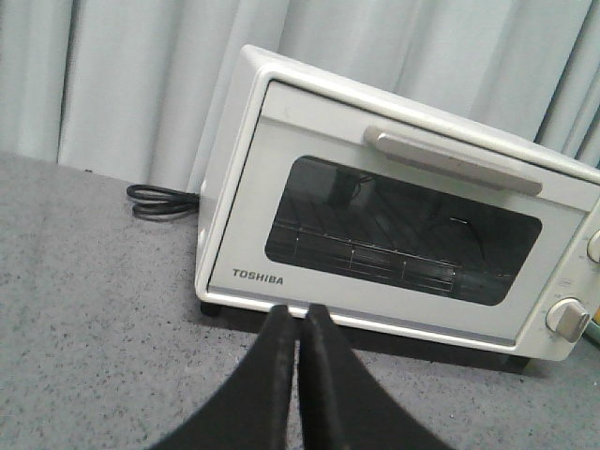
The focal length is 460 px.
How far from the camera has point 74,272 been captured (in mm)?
387

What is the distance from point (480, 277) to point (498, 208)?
6.2cm

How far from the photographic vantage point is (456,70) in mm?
593

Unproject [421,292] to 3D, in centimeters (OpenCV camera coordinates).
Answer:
(10.1, 7.2, 38.8)

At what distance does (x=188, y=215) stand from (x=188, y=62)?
0.18 meters

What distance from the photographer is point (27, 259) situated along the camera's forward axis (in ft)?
1.26

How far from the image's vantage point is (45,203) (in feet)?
1.58

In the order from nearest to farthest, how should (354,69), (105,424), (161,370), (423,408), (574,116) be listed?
(105,424) < (161,370) < (423,408) < (354,69) < (574,116)

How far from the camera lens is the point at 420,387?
38.0 cm

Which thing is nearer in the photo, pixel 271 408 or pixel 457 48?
pixel 271 408

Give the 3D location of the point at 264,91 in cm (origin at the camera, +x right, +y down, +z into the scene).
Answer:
(-2.3, -7.4, 29.8)

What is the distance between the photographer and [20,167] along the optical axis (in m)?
0.54

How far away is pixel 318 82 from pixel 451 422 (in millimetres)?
270

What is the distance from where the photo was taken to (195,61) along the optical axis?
56.0 cm

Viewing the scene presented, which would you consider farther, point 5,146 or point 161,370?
point 5,146

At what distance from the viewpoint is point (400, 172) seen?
340 millimetres

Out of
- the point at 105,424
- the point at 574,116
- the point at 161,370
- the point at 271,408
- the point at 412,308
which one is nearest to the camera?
the point at 271,408

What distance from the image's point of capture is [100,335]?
12.91 inches

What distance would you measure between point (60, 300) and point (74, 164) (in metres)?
0.28

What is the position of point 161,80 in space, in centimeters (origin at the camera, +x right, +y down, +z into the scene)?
(-16.8, -15.3, 56.3)

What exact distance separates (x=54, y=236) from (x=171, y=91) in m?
0.23

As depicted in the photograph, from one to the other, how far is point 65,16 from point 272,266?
0.39 metres

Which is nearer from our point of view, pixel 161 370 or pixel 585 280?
pixel 161 370
